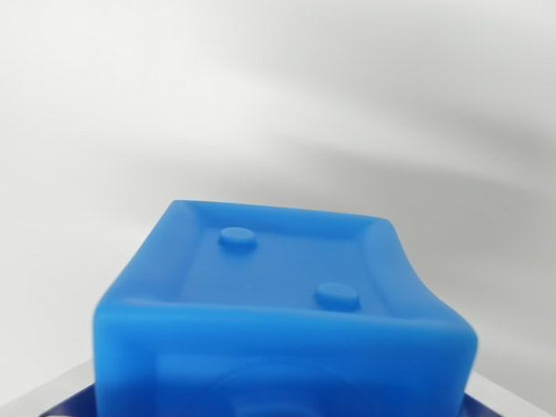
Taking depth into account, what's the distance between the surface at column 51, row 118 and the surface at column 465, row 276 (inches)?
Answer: Somewhere around 8.7in.
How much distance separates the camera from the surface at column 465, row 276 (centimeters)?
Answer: It's 24.1cm away.
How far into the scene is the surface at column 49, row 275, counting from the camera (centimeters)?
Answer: Somewhere near 24.5cm.
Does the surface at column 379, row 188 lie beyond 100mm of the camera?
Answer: yes
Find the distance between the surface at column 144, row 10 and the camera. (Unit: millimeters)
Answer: Looks like 207mm.
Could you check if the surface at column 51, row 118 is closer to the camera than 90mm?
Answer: no
